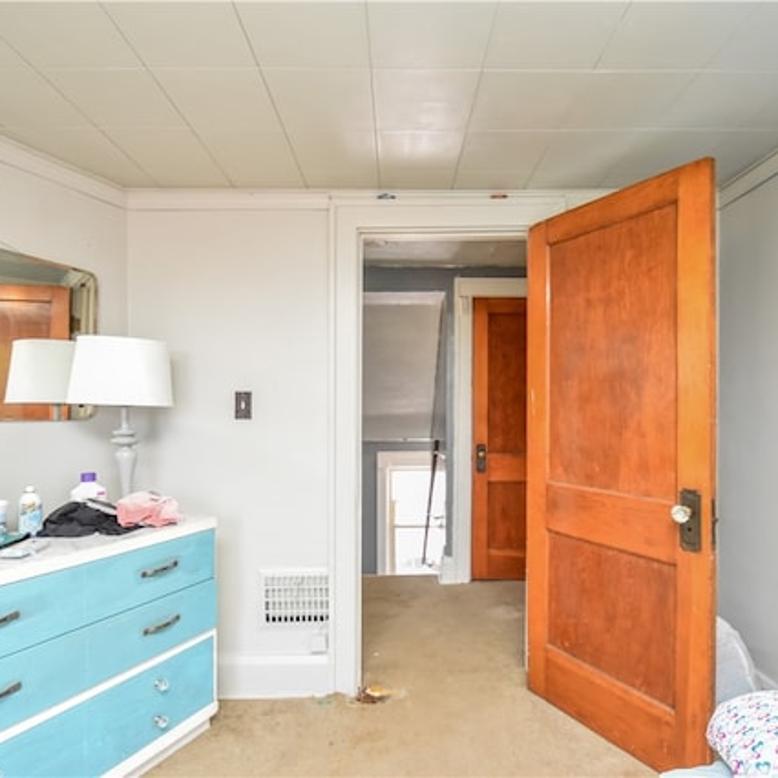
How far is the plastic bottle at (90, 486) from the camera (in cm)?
182.9
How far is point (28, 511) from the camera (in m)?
1.634
